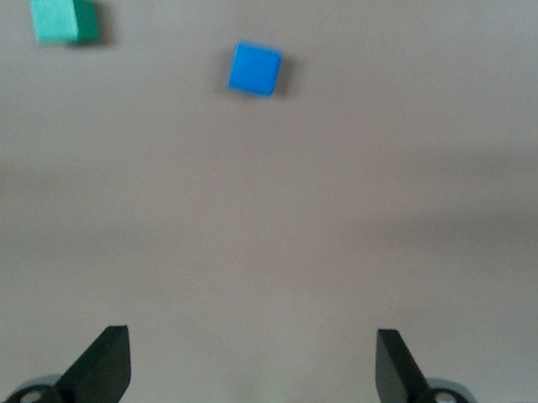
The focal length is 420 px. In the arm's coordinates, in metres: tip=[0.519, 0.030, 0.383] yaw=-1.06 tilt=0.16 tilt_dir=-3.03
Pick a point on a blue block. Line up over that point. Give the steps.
Blue block: at (257, 62)
Spot straight below the gripper: (292, 155)
Offset right in the image ~ -0.033 m
Offset up in the image ~ 0.111 m
Image right, in the arm's axes = (cos(yaw), sin(yaw)) = (cos(-1.06), sin(-1.06)) = (0.489, -0.872)
Image up, in the arm's axes = (-sin(yaw), cos(yaw)) = (0.872, 0.489)
Move = offset right * image right + offset up * image up = -0.033 * (0.489, -0.872) + 0.111 * (0.872, 0.489) = (0.081, 0.083) m
Goal = tip + move = (0.519, 0.030) + (0.081, 0.083) = (0.600, 0.113) m
Distance to move = sqrt(0.081**2 + 0.083**2) = 0.116 m
Lined up before the move (within 0.02 m)? 0.116 >= 0.02, so no
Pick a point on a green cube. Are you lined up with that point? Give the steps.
Green cube: at (63, 16)
Spot straight below the gripper: (292, 155)
Offset right in the image ~ -0.247 m
Offset up in the image ~ 0.165 m
Image right, in the arm's axes = (cos(yaw), sin(yaw)) = (cos(-1.06), sin(-1.06)) = (0.489, -0.872)
Image up, in the arm's axes = (-sin(yaw), cos(yaw)) = (0.872, 0.489)
Move = offset right * image right + offset up * image up = -0.247 * (0.489, -0.872) + 0.165 * (0.872, 0.489) = (0.023, 0.296) m
Goal = tip + move = (0.519, 0.030) + (0.023, 0.296) = (0.542, 0.326) m
Distance to move = sqrt(0.023**2 + 0.296**2) = 0.297 m
Lined up (within 0.02 m)? 0.297 >= 0.02, so no
